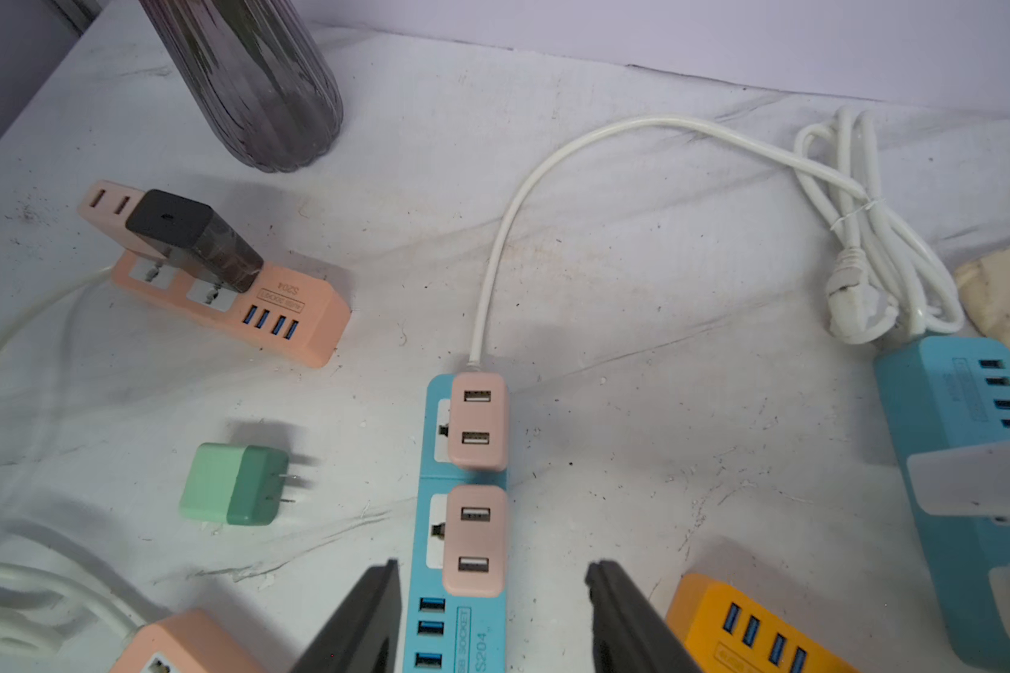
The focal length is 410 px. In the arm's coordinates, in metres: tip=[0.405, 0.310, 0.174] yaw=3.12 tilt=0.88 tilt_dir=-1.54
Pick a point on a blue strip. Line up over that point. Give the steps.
Blue strip: pixel (454, 666)
Where the gripper would land: (502, 569)
Offset right in the image ≈ -0.024 m
Offset up in the image ≈ -0.042 m
Image right, in the arm's axes = (cos(yaw), sin(yaw)) = (cos(3.12), sin(3.12)) = (-1.000, 0.022)
Image up, in the arm's axes = (-sin(yaw), cos(yaw)) = (-0.022, -1.000)
Move = offset right × image right + offset up × image up = -0.024 × (-1.000, 0.022) + (-0.042) × (-0.022, -1.000) = (0.025, 0.041) m
Goal = tip + move = (0.405, 0.310) + (0.025, 0.041) = (0.430, 0.351) m
Length of the move = √(0.025² + 0.041²) = 0.048 m
Lined up before the move (within 0.02 m)? 0.048 ≥ 0.02, so no
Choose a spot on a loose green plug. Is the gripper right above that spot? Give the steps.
Loose green plug: pixel (234, 484)
Where the gripper would land: (502, 569)
Offset right in the image ≈ -0.154 m
Offset up in the image ≈ 0.037 m
Image right, in the arm's axes = (cos(yaw), sin(yaw)) = (cos(3.12), sin(3.12)) = (-1.000, 0.022)
Image up, in the arm's axes = (-sin(yaw), cos(yaw)) = (-0.022, -1.000)
Move = offset right × image right + offset up × image up = -0.154 × (-1.000, 0.022) + 0.037 × (-0.022, -1.000) = (0.153, -0.040) m
Goal = tip + move = (0.405, 0.310) + (0.153, -0.040) = (0.558, 0.270) m
Length of the move = √(0.153² + (-0.040)²) = 0.158 m
Lined up (within 0.02 m)? 0.158 ≥ 0.02, so no
